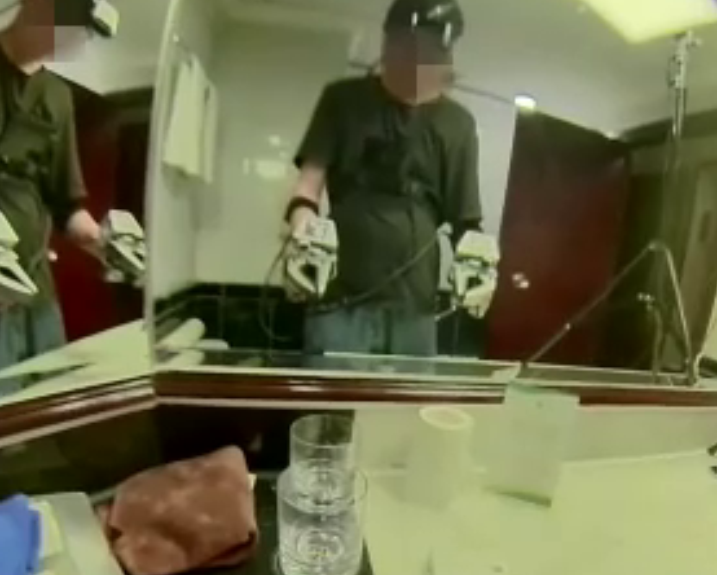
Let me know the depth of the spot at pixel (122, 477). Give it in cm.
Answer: 38.6 cm
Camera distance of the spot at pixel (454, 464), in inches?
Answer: 15.7 in
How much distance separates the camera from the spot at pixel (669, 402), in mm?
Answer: 522 mm
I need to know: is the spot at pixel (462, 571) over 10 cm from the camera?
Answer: yes
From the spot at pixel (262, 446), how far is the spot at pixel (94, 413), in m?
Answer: 0.192 m
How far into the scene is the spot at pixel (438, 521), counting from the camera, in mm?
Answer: 366 mm
